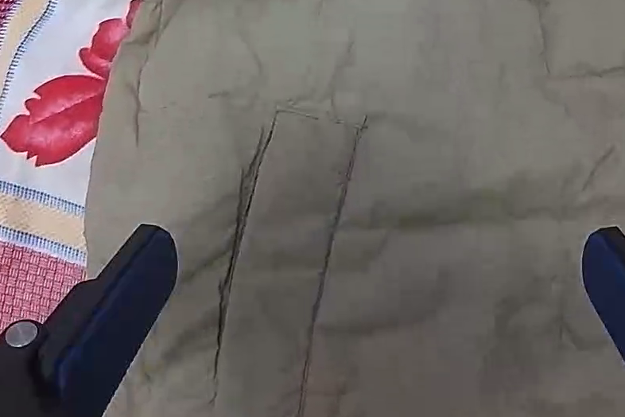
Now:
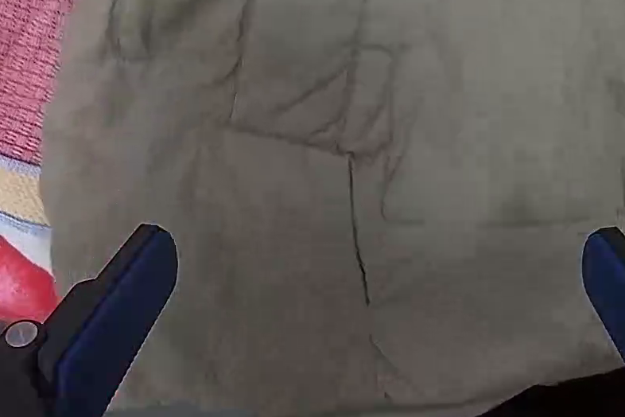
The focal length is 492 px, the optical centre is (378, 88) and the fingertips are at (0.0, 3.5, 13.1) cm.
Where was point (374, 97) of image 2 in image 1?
out of view
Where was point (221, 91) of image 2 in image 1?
[204, 416]
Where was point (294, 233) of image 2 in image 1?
out of view
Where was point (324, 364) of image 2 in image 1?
out of view
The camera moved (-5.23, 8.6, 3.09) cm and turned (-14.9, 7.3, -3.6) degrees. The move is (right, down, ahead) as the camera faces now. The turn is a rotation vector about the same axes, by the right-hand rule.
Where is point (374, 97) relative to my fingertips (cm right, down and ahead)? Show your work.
Same point in image 1: out of view, so can't triangulate
Estimated depth ≈ 15.6 cm
Right of the camera = (x − centre x) × depth ÷ focal length = (374 − 378) × 15.6 ÷ 492 = -0.1 cm
Down from the camera = (y − centre y) × depth ÷ focal length = (97 − 88) × 15.6 ÷ 492 = 0.3 cm
From the fingertips = (right, down, depth) − fingertips = (-0.1, 0.3, 15.6) − (0.0, 3.5, 13.1) = (-0.1, -3.2, 2.5) cm
Would the fingertips close on that exact spot? no
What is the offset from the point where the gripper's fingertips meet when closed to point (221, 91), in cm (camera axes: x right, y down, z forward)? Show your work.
Same point in image 1: (204, 416)
Lens distortion: too large to triangulate
Estimated depth ≈ 14.9 cm
Right of the camera = (x − centre x) × depth ÷ focal length = (221 − 378) × 14.9 ÷ 492 = -4.8 cm
Down from the camera = (y − centre y) × depth ÷ focal length = (91 − 88) × 14.9 ÷ 492 = 0.1 cm
From the fingertips = (right, down, depth) − fingertips = (-4.8, 0.1, 14.9) − (0.0, 3.5, 13.1) = (-4.8, -3.4, 1.8) cm
Would the fingertips close on that exact spot? no
